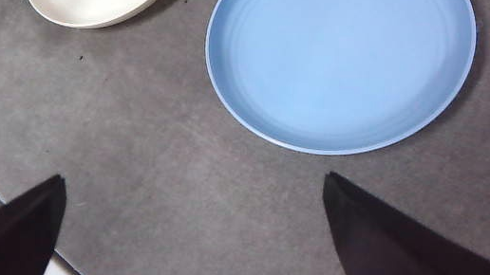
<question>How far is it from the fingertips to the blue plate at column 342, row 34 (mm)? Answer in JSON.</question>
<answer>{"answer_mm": 270}</answer>
